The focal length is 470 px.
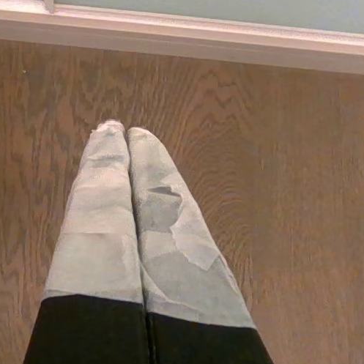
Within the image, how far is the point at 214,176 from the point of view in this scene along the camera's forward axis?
67.5 cm

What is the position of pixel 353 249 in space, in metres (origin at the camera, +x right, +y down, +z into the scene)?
(0.228, 0.091, 0.713)

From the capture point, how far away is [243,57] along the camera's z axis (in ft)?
2.278

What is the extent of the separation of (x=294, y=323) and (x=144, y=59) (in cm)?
41.1

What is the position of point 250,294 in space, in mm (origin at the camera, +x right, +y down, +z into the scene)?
(84, 147, 656)

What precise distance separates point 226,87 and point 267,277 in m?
0.268

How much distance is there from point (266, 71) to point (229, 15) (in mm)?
134

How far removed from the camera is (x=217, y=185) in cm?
67.4

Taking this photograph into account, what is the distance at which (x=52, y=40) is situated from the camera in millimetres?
639

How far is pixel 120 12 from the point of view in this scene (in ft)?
1.951

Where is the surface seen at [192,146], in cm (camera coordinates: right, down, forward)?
(1.1, -5.0, 67.3)

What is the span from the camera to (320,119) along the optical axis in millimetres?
731

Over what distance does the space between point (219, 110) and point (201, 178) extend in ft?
0.338

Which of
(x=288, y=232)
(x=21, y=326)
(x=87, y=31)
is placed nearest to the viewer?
(x=21, y=326)

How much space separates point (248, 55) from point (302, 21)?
0.090 m

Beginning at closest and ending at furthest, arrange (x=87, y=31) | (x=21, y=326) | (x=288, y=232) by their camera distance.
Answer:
(x=21, y=326) < (x=87, y=31) < (x=288, y=232)

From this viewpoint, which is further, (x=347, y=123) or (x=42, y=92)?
(x=347, y=123)

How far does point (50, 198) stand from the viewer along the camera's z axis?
60.9 cm

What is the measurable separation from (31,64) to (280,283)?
1.480 feet

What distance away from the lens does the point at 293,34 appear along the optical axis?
649 millimetres

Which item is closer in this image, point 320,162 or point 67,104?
point 67,104

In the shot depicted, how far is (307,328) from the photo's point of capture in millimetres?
673
